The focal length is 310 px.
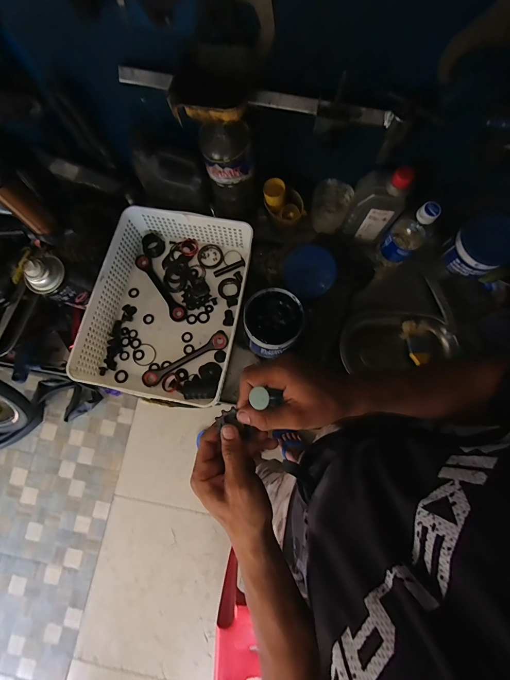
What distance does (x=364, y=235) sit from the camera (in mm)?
610

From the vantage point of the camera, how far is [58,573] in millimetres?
1281

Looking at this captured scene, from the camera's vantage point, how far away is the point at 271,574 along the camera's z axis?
32.4 cm

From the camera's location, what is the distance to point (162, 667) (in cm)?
119.4

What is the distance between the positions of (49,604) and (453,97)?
6.362 ft

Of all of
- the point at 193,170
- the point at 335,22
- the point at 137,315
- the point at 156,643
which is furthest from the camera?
the point at 156,643

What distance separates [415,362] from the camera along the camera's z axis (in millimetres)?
572

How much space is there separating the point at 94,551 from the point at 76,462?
37.4 centimetres

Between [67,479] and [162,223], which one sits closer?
[162,223]

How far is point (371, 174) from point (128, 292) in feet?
1.594

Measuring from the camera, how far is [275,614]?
0.319 meters

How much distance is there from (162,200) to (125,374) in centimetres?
33.3

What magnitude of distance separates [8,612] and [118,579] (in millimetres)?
459

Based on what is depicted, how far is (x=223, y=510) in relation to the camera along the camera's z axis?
1.035ft

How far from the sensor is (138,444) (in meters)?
1.385

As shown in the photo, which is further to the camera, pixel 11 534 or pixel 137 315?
pixel 11 534

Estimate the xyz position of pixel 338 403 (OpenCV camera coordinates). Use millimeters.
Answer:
(86, 65, 319)

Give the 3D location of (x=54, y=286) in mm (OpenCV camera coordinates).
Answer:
(-310, -83, 481)

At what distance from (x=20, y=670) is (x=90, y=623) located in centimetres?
30.5

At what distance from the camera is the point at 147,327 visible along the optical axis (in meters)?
0.586

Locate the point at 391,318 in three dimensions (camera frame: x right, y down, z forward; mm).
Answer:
(266, -42, 607)

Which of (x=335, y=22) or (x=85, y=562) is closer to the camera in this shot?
(x=335, y=22)

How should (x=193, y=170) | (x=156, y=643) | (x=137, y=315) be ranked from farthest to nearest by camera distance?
(x=156, y=643), (x=137, y=315), (x=193, y=170)
